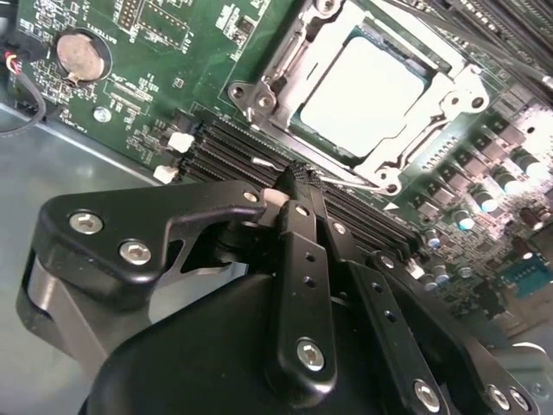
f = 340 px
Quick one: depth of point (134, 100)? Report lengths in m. roughly 0.164m
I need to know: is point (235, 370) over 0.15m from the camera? no
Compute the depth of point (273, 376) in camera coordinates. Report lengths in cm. roughly 6.0cm
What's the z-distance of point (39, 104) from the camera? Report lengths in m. roughly 0.151m
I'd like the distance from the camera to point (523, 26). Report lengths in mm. roughly 135mm
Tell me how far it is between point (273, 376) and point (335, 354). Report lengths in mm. roughly 13mm
